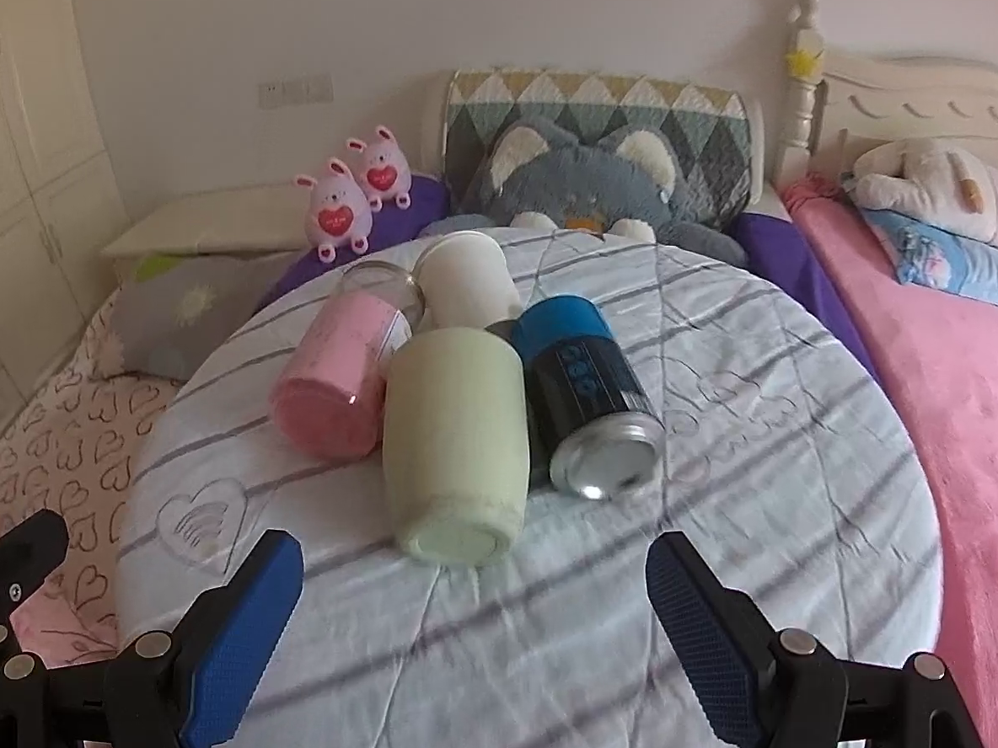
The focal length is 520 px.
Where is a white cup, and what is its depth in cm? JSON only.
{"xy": [467, 277], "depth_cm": 34.8}
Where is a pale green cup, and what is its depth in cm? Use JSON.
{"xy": [456, 437], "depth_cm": 23.5}
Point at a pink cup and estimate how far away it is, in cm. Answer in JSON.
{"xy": [340, 382], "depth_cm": 27.3}
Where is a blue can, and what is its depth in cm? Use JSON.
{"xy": [589, 408], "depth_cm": 25.1}
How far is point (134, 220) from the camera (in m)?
1.689
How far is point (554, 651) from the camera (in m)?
0.214
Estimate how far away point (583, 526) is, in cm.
26.3
